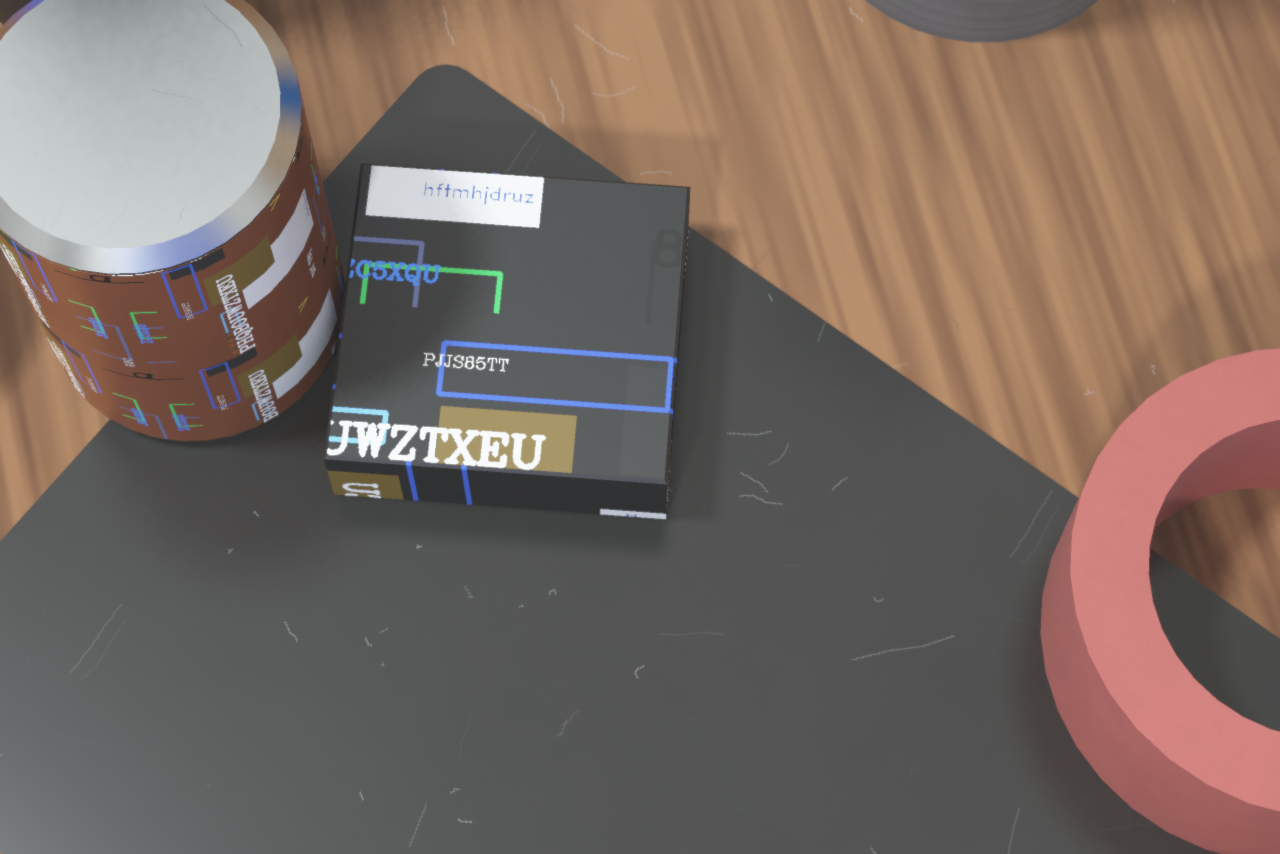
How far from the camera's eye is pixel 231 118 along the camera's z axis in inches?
23.35

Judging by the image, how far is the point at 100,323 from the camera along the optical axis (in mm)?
612

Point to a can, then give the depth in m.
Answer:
(167, 210), 0.585 m

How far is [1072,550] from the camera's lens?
0.624 m

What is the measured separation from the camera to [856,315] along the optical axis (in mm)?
697

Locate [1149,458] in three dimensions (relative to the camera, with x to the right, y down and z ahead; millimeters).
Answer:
(117, 7, 632)

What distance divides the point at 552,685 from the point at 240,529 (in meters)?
0.086

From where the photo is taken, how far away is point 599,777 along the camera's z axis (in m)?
0.654

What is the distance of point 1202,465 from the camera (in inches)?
25.48

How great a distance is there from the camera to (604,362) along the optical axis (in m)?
0.663

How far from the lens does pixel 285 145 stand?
0.593 m

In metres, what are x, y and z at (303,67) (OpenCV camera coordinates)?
(-0.088, -0.094, 0.722)

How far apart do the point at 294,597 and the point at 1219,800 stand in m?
0.224

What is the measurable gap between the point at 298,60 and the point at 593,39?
0.077 metres

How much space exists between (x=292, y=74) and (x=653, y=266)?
0.370ft

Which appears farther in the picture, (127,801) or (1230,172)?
(1230,172)

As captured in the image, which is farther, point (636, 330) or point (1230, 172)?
point (1230, 172)

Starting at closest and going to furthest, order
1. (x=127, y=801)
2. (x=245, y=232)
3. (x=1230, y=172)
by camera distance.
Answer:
(x=245, y=232) → (x=127, y=801) → (x=1230, y=172)
